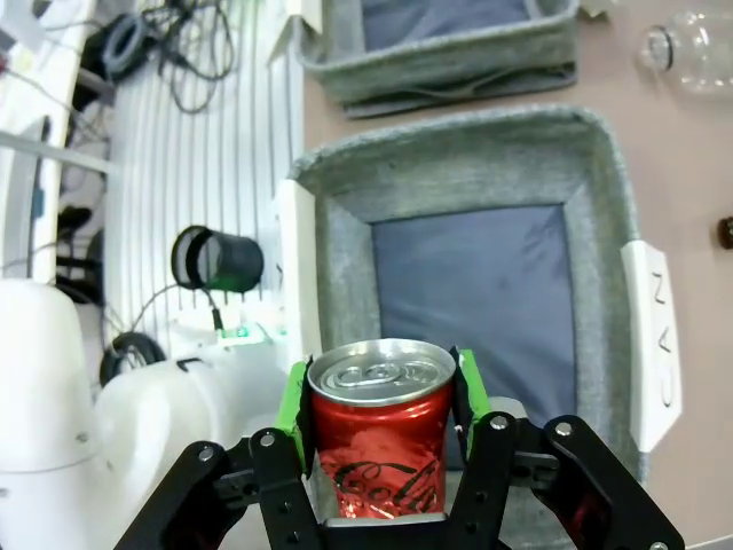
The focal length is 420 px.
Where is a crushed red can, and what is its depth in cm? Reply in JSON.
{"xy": [383, 392], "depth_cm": 12.9}
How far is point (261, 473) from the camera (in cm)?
9.4
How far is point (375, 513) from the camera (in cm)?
13.0
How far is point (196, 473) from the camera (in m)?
0.094
